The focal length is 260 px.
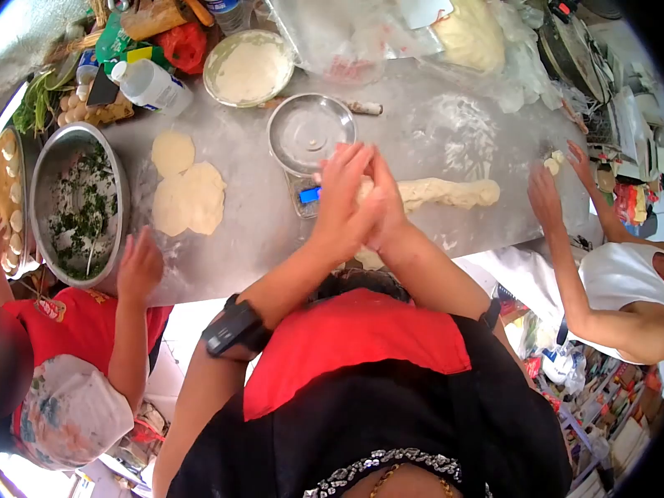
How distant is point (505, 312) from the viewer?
5.056ft

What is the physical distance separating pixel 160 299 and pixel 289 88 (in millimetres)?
570

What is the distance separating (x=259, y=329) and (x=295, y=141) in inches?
12.53

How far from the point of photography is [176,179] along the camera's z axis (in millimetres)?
455

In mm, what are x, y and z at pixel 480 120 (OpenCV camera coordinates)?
(385, -326, 510)

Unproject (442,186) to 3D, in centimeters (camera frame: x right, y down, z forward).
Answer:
(23.9, -13.3, 50.3)

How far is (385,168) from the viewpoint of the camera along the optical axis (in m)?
0.28

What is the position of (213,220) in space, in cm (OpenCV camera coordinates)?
(-24.3, -6.0, 48.4)

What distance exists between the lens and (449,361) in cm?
18.1

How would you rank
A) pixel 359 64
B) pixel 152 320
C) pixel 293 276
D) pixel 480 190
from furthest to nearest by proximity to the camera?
pixel 152 320, pixel 480 190, pixel 359 64, pixel 293 276

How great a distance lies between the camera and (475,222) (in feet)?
1.89

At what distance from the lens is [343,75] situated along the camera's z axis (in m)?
0.43

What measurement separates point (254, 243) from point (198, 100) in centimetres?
34.3

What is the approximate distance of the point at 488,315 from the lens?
28.1 centimetres

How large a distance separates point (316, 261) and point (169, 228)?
1.287 feet

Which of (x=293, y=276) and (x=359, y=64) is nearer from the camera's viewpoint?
(x=293, y=276)

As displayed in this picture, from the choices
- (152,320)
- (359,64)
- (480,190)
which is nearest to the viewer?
(359,64)

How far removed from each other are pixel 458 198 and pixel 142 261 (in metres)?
0.65

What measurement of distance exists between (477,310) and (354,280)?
0.731 ft

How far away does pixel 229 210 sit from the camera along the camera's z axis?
1.605ft

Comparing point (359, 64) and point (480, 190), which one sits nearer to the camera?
point (359, 64)

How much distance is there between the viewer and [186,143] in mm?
439
